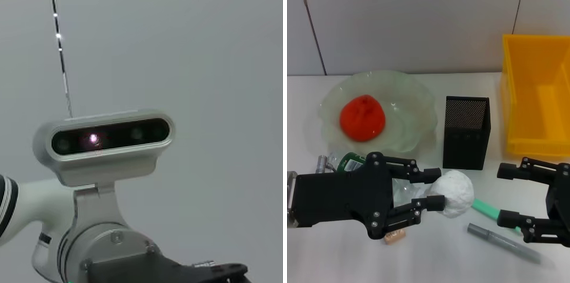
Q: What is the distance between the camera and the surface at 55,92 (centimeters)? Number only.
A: 89.7
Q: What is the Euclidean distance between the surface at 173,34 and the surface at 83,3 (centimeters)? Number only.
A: 13.9
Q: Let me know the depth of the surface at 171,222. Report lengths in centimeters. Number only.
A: 92.8
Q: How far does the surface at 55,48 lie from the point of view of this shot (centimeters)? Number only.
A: 89.9
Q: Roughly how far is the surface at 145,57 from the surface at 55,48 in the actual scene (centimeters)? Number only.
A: 13.3
